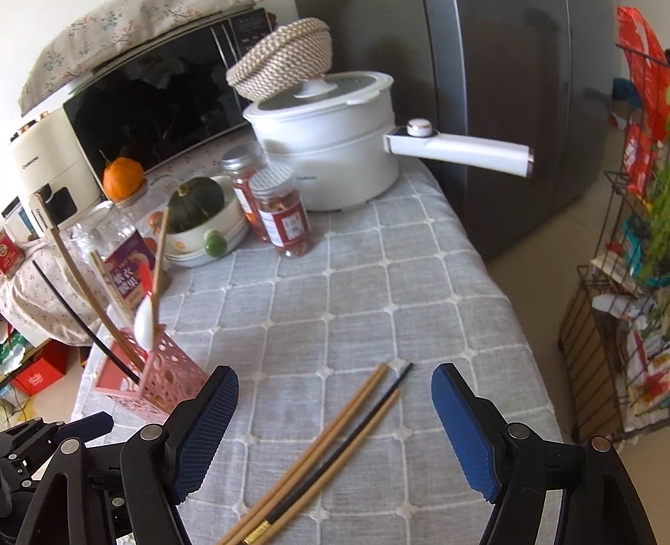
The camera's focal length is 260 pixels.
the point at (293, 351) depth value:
0.33 m
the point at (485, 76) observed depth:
0.40 m
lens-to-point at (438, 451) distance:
0.22 m
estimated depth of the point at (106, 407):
0.31 m
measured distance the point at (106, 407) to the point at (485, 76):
0.78 m
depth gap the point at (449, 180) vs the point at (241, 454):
0.31 m
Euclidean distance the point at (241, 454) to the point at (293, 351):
0.13 m
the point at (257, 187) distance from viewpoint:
0.36 m
